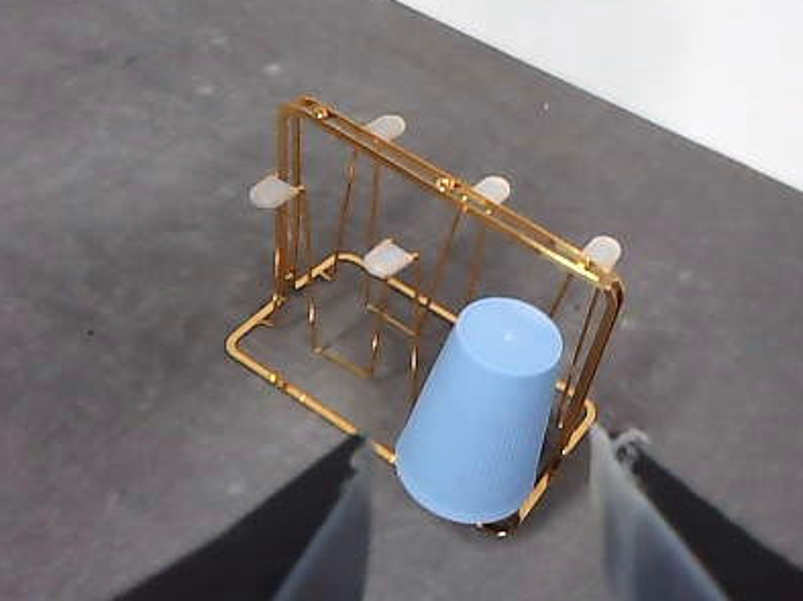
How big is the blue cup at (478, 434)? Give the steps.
Real size: about 12.7 cm
Edges: (440, 516), (537, 309)
Apparent size = sqrt((537 - 440)^2 + (516 - 309)^2) = 229 px
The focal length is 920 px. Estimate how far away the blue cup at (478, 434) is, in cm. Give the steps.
Distance = focal length * real size / apparent size = 920 * 12.7 / 229 = 51.0 cm
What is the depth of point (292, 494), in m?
0.107
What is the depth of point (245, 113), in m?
0.783
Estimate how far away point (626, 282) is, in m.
0.728
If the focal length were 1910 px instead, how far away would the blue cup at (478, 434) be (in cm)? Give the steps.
Distance = focal length * real size / apparent size = 1910 * 12.7 / 229 = 105.9 cm
